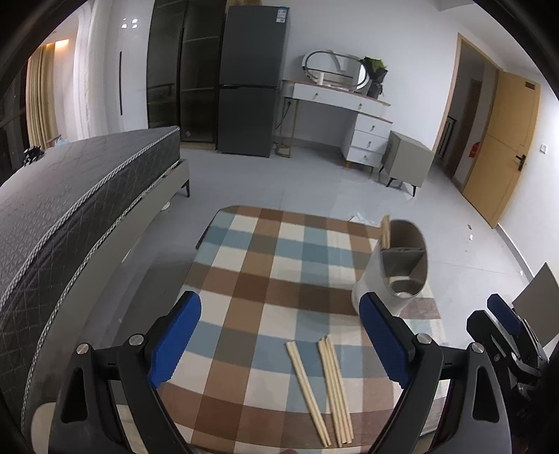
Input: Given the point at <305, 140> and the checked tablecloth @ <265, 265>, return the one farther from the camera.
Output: The point at <305, 140>.
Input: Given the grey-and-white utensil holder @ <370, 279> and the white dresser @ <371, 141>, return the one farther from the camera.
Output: The white dresser.
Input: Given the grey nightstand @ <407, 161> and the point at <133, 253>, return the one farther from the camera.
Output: The grey nightstand @ <407, 161>.
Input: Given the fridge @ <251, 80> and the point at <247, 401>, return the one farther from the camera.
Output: The fridge @ <251, 80>.
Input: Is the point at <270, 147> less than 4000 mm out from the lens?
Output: Yes.
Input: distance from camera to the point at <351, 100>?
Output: Approx. 1.423 m.
